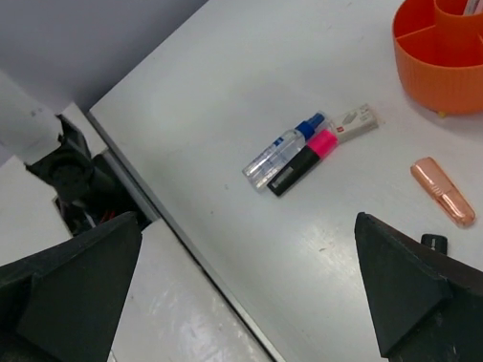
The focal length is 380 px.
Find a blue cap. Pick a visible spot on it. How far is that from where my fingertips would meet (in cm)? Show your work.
Where the fingertips would meet: pixel (246, 222), depth ≈ 14.9 cm
Blue cap: pixel (308, 128), depth ≈ 48.4 cm
Ahead = object depth − fingertip depth = 48.4 − 14.9 = 33.5 cm
Right of the fingertips ≈ 6.7 cm
Down from the fingertips ≈ -7.8 cm
Total distance = √(ahead² + right² + down²) = √(33.5² + 6.7² + (-7.8)²) = 35.0 cm
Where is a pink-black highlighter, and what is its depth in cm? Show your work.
Position in the image: (323, 143)
Edge pixels: (273, 192), (332, 134)
Apparent span = √((332 − 273)² + (192 − 134)²) = 83 px
True span ≈ 10.5 cm
Distance = focal length × true span ÷ apparent span = 380 × 10.5 ÷ 83 = 48.1 cm
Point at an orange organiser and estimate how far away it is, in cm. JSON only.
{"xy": [459, 69], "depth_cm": 35.5}
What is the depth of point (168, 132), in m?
0.616
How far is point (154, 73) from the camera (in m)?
0.717
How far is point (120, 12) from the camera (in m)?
0.730
